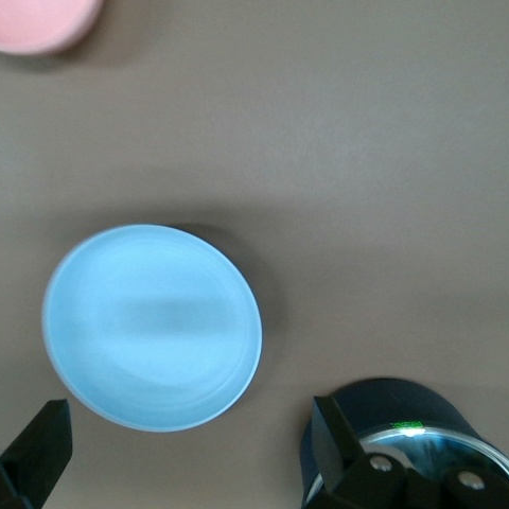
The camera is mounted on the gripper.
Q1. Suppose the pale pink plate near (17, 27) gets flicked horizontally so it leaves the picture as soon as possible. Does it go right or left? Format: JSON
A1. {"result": "left"}

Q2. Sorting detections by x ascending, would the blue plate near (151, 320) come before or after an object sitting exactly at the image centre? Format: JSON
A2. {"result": "before"}

